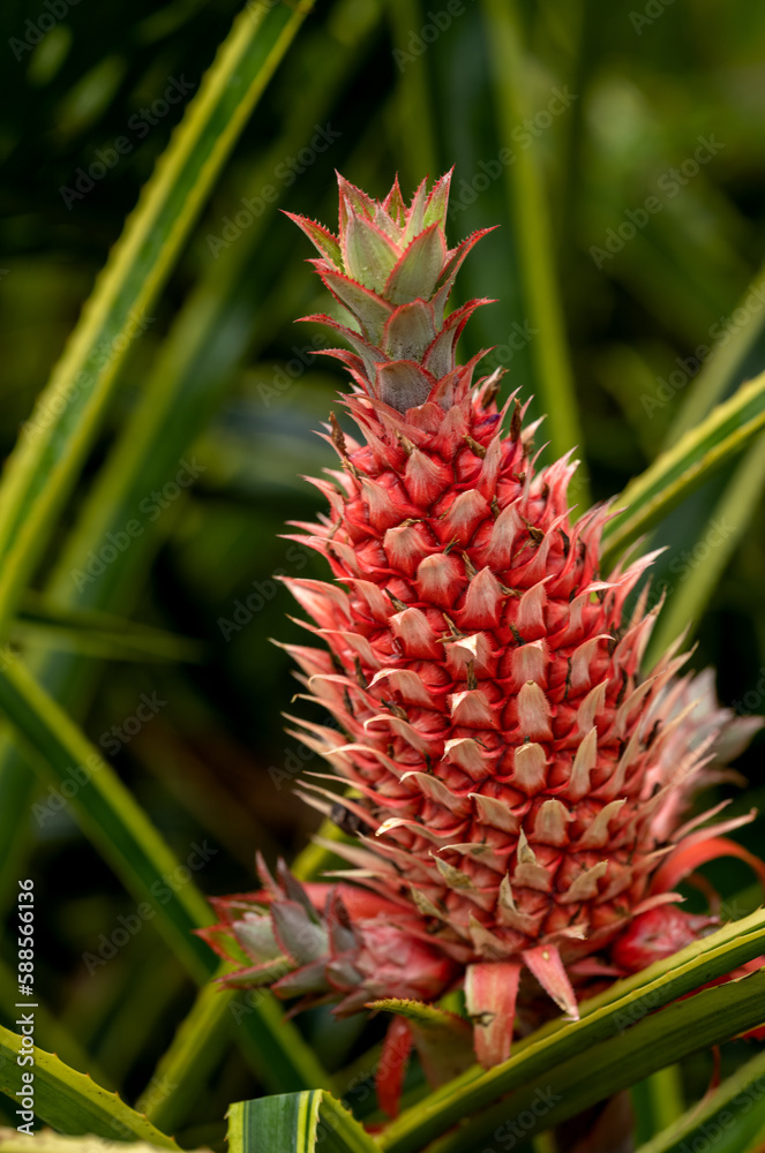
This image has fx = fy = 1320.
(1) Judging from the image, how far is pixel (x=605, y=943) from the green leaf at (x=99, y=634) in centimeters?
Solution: My estimate is 18.3 cm.
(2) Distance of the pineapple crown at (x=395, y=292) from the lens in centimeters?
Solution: I'd say 29.2 cm.
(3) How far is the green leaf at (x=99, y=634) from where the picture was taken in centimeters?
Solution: The green leaf at (x=99, y=634) sits about 41.5 cm away.
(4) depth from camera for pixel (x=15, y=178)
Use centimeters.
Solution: Close to 47.2 cm.
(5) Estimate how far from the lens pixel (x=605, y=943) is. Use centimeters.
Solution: It's roughly 32.9 cm from the lens.
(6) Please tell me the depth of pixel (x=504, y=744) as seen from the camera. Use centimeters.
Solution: That's 30.8 cm.
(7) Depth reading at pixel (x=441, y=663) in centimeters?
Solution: Roughly 30.7 cm from the viewpoint.
